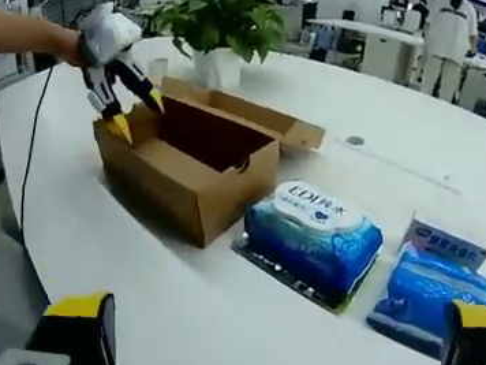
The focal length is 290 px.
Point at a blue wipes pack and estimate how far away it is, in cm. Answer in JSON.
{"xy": [301, 228], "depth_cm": 29.6}
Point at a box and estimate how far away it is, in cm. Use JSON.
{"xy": [198, 164], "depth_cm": 48.4}
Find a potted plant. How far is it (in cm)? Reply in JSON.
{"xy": [228, 25], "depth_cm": 69.4}
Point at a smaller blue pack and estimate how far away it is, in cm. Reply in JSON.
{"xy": [410, 315], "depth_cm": 23.6}
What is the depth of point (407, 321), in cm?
23.8
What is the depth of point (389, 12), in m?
4.62
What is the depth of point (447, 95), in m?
2.46
